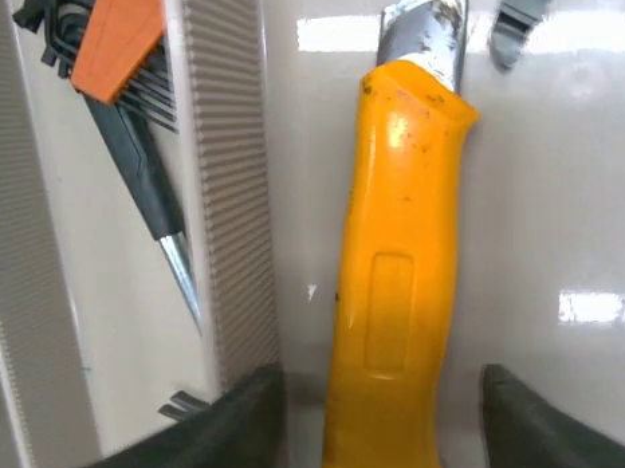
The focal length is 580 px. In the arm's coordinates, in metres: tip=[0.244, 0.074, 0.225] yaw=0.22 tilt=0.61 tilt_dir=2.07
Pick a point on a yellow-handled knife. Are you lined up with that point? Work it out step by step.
Yellow-handled knife: at (396, 294)
Going straight down, the gripper lands at: (379, 374)
Offset right in the picture ~ 0.005 m
Offset up in the picture ~ 0.023 m
Picture right, in the arm's axes = (cos(yaw), sin(yaw)) = (cos(0.22), sin(0.22)) = (0.976, 0.218)
Picture up, in the arm's axes = (-sin(yaw), cos(yaw)) = (-0.218, 0.976)
Move = offset right * picture right + offset up * picture up = 0.005 * (0.976, 0.218) + 0.023 * (-0.218, 0.976) = (0.000, 0.024) m
New position = tip + move = (0.244, 0.074) + (0.000, 0.024) = (0.244, 0.098) m
Length of the move = sqrt(0.000**2 + 0.024**2) = 0.024 m
Lined up (within 0.02 m)? 0.024 >= 0.02, so no
